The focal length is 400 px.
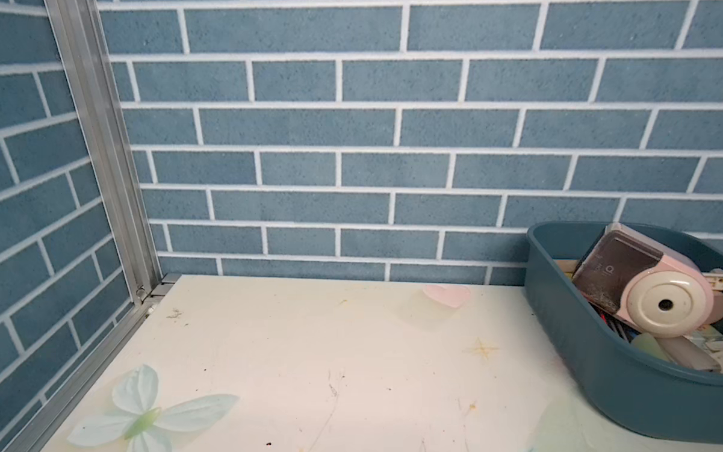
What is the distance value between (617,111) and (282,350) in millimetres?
388

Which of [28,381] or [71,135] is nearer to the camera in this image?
[28,381]

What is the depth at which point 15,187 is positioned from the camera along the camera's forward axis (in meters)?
0.34

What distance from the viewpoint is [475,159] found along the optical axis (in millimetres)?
450

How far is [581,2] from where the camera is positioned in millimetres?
403

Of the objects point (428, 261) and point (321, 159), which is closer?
point (321, 159)

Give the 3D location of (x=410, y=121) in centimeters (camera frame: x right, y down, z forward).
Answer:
(4.7, -9.5, 44.0)

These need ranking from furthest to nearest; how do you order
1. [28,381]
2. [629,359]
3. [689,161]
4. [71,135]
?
[689,161] > [71,135] > [28,381] > [629,359]

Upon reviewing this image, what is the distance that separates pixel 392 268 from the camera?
1.641 ft

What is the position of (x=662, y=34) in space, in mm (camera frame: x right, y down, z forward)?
(264, -153, 412)

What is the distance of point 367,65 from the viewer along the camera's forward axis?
422mm

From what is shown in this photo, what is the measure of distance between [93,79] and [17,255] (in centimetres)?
16.7

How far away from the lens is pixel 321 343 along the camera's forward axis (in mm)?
364

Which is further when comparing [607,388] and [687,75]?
[687,75]

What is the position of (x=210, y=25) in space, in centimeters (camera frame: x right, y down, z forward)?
(-14.6, -17.3, 41.0)

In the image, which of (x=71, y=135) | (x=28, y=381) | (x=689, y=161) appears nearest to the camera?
(x=28, y=381)

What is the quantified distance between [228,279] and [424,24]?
322mm

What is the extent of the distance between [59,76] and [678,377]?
54.4 cm

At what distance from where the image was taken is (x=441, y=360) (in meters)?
0.35

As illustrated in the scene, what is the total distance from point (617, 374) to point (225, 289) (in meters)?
0.38

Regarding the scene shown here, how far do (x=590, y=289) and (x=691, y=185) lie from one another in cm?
20.7

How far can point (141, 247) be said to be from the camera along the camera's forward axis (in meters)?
0.46

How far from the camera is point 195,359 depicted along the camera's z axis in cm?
34.0
